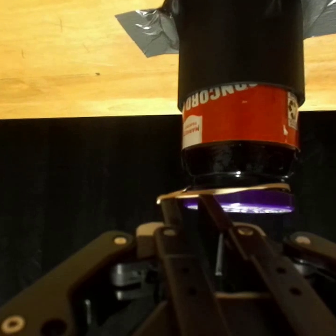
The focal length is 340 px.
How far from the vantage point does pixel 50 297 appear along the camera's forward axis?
88 millimetres

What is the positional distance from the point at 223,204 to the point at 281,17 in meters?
0.114

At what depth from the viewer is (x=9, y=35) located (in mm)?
269

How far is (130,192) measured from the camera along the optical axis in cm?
73.1

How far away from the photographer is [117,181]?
738mm

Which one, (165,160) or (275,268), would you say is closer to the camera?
(275,268)

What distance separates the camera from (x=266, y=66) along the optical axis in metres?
0.205

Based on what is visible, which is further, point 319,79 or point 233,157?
point 319,79

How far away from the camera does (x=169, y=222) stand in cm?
13.7

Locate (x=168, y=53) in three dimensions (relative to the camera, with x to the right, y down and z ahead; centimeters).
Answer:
(0.0, -10.1, 30.5)

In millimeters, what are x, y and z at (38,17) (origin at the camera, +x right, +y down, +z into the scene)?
(-96, -112, 246)

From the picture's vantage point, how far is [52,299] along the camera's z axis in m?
0.087

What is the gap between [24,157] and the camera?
2.567 feet

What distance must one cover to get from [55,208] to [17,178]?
0.125m

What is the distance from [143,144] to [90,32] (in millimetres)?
472

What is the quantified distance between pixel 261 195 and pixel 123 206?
0.552 m

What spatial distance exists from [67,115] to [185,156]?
0.330 m

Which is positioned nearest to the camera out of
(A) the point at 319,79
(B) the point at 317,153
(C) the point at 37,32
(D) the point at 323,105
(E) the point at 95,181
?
(C) the point at 37,32

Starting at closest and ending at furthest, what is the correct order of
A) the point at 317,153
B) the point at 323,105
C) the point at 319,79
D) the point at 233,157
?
the point at 233,157 → the point at 319,79 → the point at 323,105 → the point at 317,153

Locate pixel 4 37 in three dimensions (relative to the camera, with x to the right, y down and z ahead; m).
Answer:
(-0.136, -0.109, 0.273)

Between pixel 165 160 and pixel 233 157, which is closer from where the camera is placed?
pixel 233 157

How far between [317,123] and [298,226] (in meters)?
0.203

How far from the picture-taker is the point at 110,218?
0.732m
